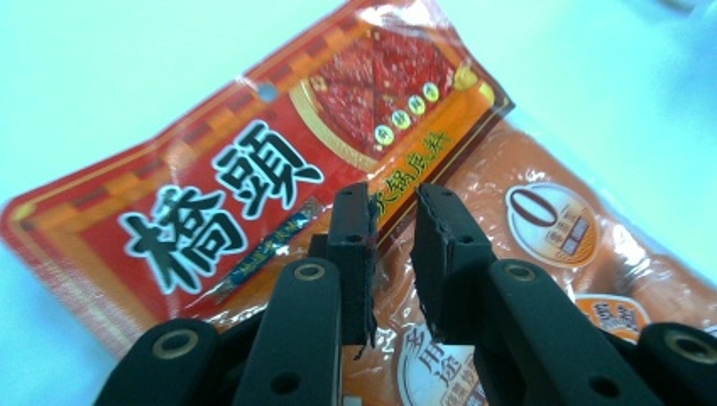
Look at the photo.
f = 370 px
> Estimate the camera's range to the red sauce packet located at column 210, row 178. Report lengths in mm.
The red sauce packet located at column 210, row 178 sits about 128 mm away.
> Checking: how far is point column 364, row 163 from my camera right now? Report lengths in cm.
Around 14.3 cm.
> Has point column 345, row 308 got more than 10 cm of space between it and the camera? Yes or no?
No
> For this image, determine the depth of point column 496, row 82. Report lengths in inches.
I'd estimate 6.8 in.
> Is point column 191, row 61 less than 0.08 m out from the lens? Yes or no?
No
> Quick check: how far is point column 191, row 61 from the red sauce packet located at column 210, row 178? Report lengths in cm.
Close to 6.5 cm.
